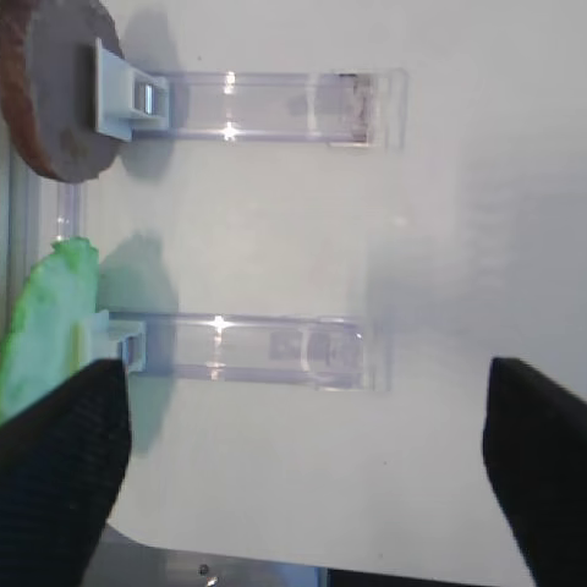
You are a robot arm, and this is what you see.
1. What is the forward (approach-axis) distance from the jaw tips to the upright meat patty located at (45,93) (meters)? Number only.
0.137
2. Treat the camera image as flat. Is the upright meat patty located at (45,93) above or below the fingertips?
above
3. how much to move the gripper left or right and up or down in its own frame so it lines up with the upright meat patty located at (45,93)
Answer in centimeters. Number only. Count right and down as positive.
(-10.0, -4.8)
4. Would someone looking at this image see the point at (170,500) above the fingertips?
no
